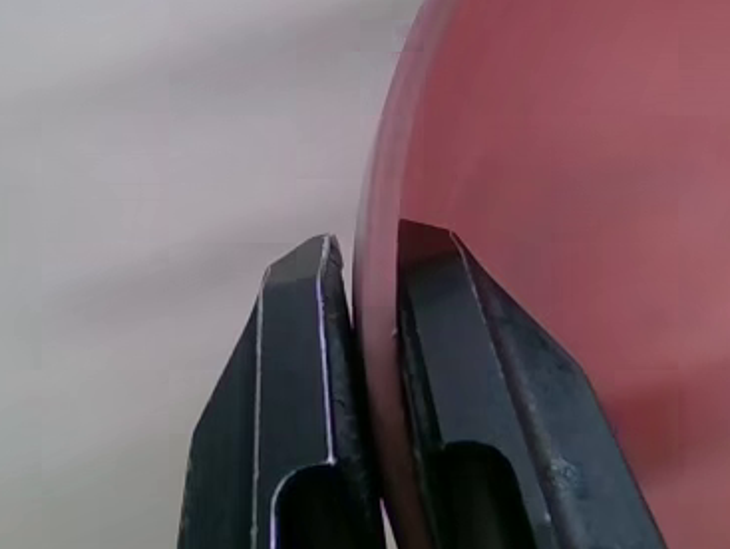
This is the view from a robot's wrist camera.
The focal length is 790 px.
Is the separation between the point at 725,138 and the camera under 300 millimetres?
Yes.
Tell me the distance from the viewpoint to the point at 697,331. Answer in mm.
The point at 697,331 appears at a camera distance of 136 millimetres.
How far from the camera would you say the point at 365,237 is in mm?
The point at 365,237 is at a depth of 77 millimetres.
